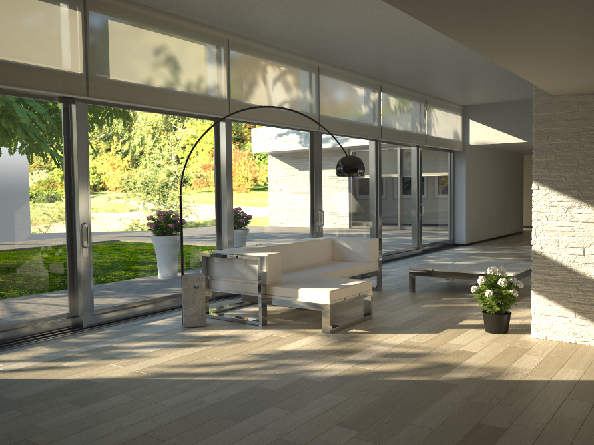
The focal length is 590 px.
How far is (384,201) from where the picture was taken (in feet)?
33.9

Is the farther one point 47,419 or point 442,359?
point 442,359

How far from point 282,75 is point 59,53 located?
319 centimetres

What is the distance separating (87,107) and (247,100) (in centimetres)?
213

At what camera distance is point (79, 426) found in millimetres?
3107

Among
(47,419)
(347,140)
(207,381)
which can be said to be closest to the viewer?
(47,419)

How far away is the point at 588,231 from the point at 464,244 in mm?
8592

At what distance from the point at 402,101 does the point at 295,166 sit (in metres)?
3.41

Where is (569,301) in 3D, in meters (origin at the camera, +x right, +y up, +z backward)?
(2.15, -0.62, -4.69)

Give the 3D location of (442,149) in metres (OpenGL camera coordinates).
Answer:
(3.09, 1.55, -12.63)

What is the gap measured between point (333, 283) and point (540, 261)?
70.3 inches

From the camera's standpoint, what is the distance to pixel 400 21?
6395 mm

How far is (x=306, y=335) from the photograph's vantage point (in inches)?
198

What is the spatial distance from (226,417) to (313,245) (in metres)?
3.95

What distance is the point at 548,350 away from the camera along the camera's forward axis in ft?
14.7

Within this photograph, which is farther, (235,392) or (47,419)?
(235,392)

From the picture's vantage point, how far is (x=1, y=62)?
4594 mm

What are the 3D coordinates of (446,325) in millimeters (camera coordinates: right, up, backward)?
(1351, -933, -5348)

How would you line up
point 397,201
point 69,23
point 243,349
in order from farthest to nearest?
point 397,201, point 69,23, point 243,349

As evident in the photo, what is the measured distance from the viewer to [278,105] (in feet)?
24.7

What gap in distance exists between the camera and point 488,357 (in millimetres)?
4305

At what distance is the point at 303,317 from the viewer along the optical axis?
5.80 m
